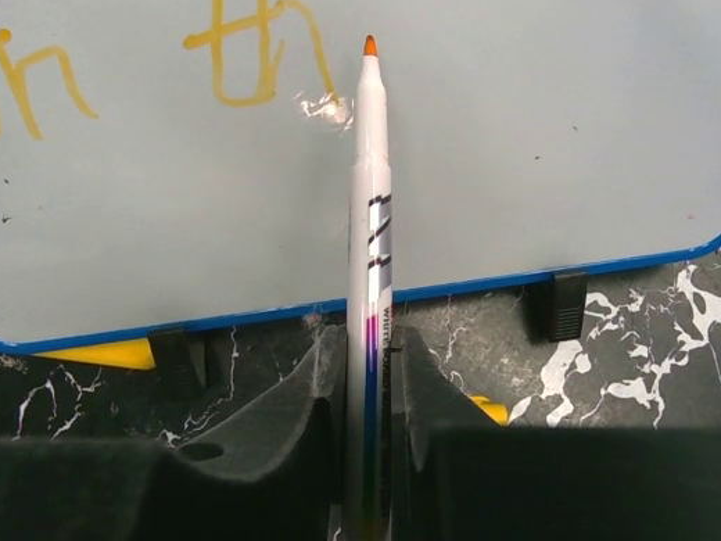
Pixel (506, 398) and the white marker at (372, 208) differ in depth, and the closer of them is the white marker at (372, 208).
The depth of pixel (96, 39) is sixteen centimetres.
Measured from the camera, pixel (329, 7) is fifteen centimetres away.
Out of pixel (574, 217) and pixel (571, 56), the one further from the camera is pixel (574, 217).
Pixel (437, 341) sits twenty-five centimetres from the camera.
